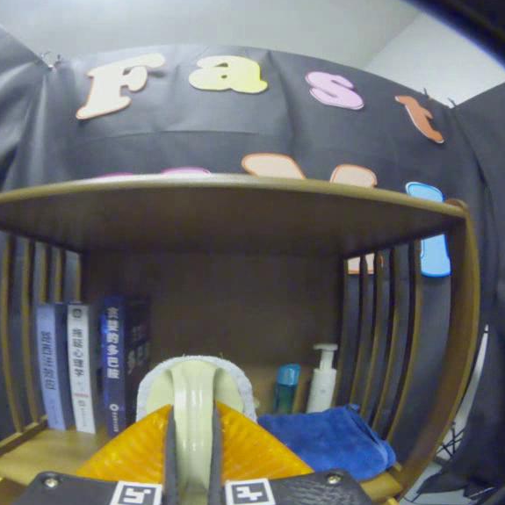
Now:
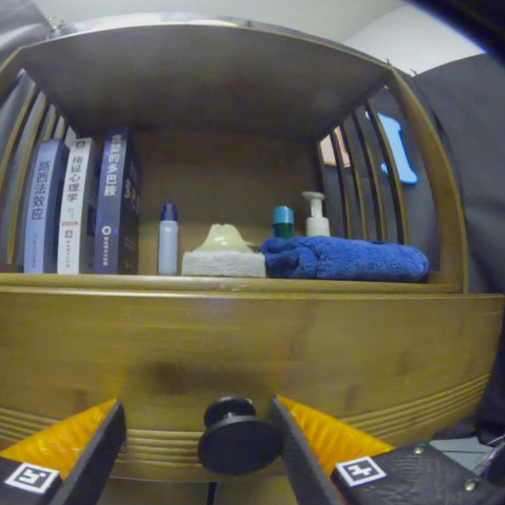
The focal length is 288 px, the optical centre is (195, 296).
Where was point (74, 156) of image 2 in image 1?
[73, 328]
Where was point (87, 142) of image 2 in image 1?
[83, 311]
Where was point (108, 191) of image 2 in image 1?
[111, 372]
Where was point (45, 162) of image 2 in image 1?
[46, 333]
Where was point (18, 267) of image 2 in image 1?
[44, 424]
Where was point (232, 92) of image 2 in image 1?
[241, 234]
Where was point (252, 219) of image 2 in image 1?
[262, 356]
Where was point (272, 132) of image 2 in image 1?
[292, 253]
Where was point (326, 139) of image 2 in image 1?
[355, 259]
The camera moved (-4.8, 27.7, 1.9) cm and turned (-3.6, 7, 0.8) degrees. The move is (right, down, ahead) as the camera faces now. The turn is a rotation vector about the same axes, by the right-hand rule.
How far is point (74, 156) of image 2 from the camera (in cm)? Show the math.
In image 1: (73, 328)
Lens distortion: too large to triangulate
Depth ≈ 36.4 cm
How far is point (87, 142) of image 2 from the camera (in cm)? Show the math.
In image 1: (83, 311)
Lens distortion: too large to triangulate
Depth ≈ 36.4 cm
